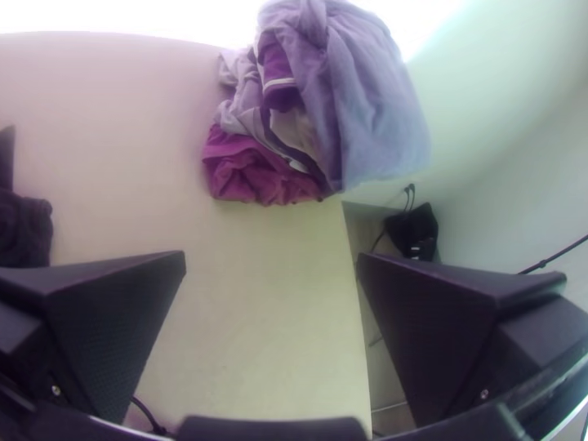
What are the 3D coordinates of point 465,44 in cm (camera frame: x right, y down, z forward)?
(54.5, -51.4, 61.6)

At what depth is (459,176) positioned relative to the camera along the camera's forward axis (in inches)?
52.72

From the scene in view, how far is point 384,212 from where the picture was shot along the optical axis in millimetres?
1774

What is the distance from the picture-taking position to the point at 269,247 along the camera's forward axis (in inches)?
13.83

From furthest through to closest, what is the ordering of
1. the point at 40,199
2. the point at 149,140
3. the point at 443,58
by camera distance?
the point at 443,58 > the point at 149,140 > the point at 40,199

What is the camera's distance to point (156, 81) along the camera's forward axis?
0.383m

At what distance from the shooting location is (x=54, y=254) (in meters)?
0.227

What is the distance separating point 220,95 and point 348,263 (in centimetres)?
33.9

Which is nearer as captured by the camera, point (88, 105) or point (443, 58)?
point (88, 105)

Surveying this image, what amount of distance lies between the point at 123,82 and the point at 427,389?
508 mm

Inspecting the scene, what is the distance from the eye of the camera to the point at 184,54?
1.435 feet

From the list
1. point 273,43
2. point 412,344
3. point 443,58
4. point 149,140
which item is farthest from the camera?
point 443,58

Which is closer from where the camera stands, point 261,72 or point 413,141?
point 413,141

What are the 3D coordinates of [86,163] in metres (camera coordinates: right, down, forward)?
(-0.267, -0.066, 0.283)

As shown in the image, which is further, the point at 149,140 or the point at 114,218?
the point at 149,140

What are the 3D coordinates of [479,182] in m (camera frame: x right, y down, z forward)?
(1.085, -0.184, 1.362)

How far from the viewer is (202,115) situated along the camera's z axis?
1.290ft

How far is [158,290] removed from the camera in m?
0.083

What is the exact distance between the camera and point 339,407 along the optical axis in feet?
0.968

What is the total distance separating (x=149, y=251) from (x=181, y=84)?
11.41 inches

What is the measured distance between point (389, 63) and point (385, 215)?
1.586 meters

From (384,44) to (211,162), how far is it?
0.912ft

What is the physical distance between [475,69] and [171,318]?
1.060m
